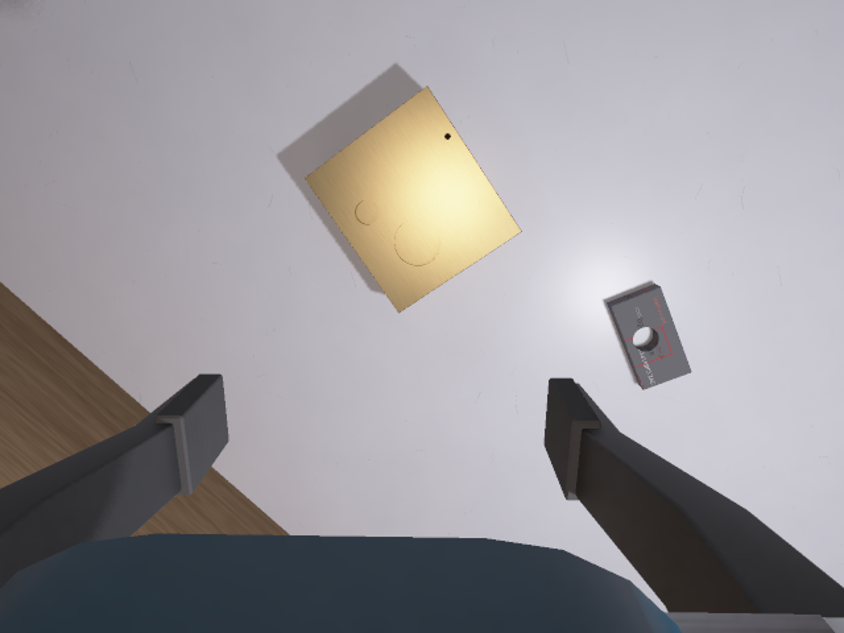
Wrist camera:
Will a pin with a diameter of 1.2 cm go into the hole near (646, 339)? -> yep
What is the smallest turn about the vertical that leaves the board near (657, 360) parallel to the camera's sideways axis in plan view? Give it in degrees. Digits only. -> 66
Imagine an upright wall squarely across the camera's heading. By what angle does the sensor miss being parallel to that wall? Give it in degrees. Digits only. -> 76
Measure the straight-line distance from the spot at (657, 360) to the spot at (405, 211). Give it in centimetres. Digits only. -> 24.7
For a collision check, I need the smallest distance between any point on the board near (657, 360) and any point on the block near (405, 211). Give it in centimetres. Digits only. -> 10.2
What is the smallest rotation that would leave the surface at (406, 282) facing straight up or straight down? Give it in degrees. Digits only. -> 0
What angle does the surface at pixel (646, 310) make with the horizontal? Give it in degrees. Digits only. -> 0
